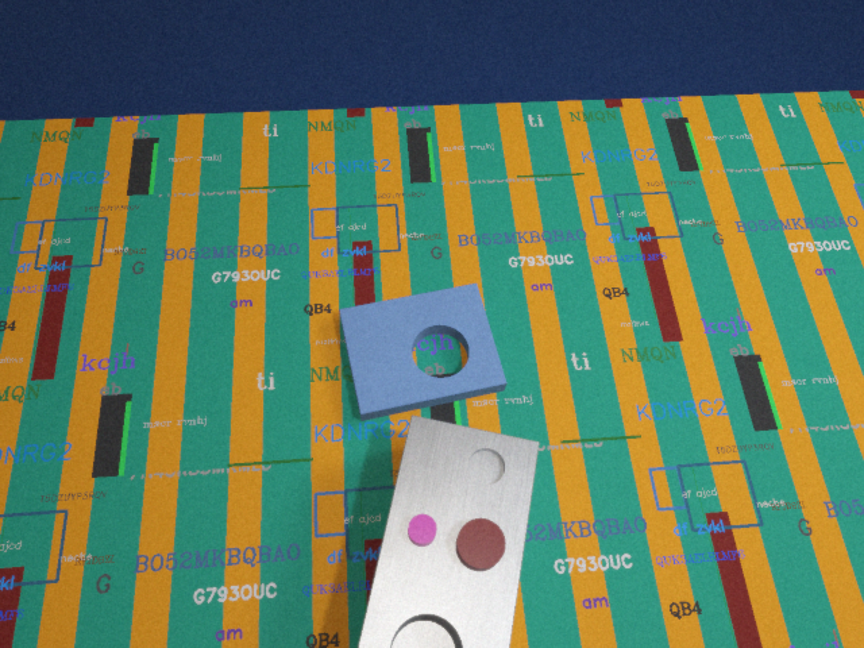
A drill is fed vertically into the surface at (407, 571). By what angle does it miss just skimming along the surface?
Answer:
90 deg
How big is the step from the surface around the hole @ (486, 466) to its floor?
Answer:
6 millimeters
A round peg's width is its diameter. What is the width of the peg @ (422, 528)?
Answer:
14 millimeters
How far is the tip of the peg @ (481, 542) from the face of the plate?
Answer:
12 millimeters
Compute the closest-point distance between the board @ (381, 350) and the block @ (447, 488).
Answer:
20 millimeters
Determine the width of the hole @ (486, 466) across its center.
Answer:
19 millimeters
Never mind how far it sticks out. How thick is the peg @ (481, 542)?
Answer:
24 millimeters
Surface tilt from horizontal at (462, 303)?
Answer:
0 deg
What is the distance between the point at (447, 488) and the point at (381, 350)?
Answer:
110 millimeters
